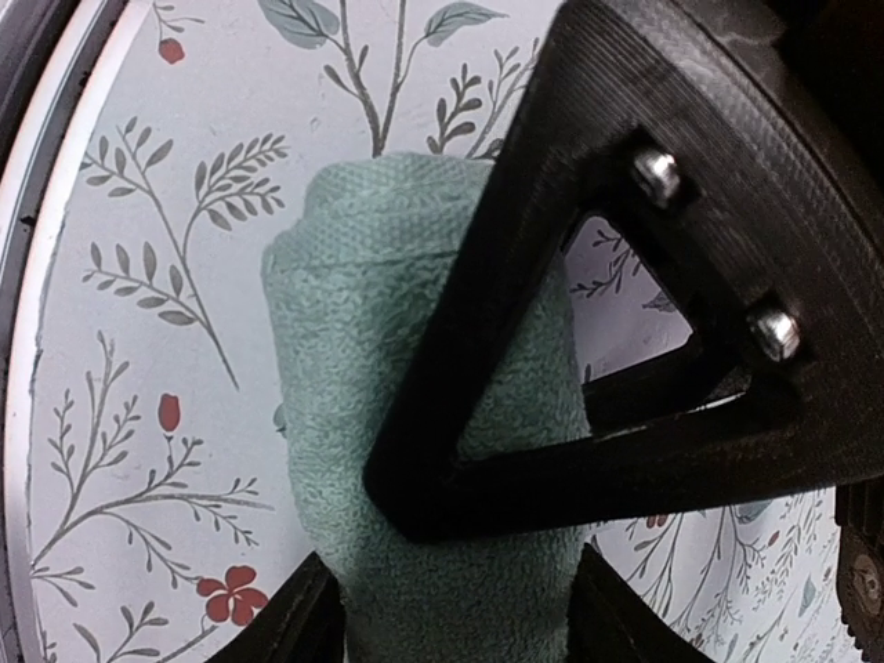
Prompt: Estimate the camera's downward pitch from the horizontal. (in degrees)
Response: 72

